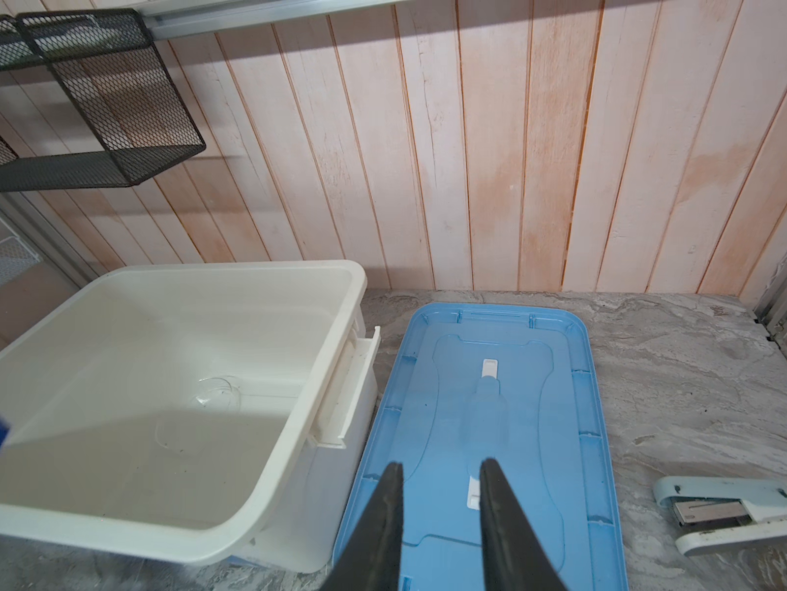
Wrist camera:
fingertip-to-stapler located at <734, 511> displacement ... right by 24.7 centimeters, then down by 19.0 centimeters, then forward by 10.2 centimeters
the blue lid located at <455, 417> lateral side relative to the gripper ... right
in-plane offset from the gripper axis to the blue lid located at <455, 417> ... right by 2.0 centimeters, then down by 20.6 centimeters
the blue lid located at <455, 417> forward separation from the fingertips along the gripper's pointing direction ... 21.5 centimeters
